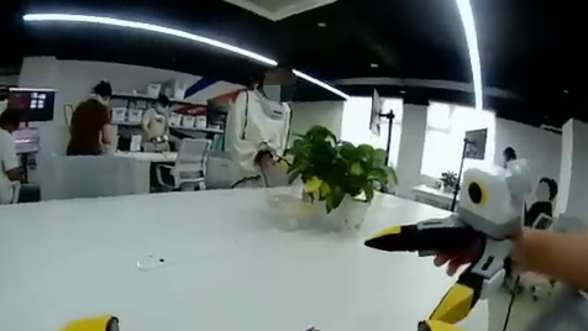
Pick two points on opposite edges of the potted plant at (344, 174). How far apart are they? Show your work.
Real size ≈ 31.9 cm
Edge pixels: (295, 140), (373, 194)
Size in pixels = √((373 − 295)² + (194 − 140)²) = 95 px
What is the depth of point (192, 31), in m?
3.305
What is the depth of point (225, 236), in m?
0.681
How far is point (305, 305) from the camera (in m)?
0.413
